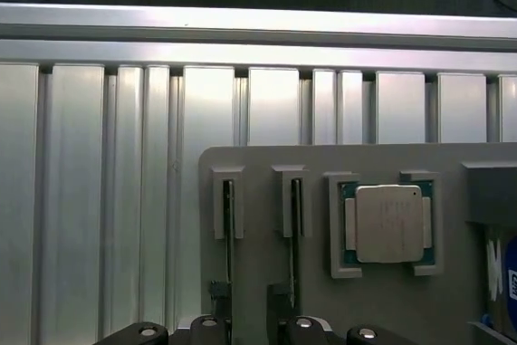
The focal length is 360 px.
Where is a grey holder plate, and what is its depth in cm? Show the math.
Pixel: (426, 303)
Endpoints: (202, 260), (484, 255)
Span in the image = √((484 − 202)² + (260 − 255)²) = 282 px
Actual span ≈ 16.8 cm
Depth = focal length × actual span / span in the image = 360 × 16.8 / 282 = 21.4 cm
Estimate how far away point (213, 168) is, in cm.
20.9
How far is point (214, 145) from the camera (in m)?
0.216
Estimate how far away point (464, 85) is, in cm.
22.4
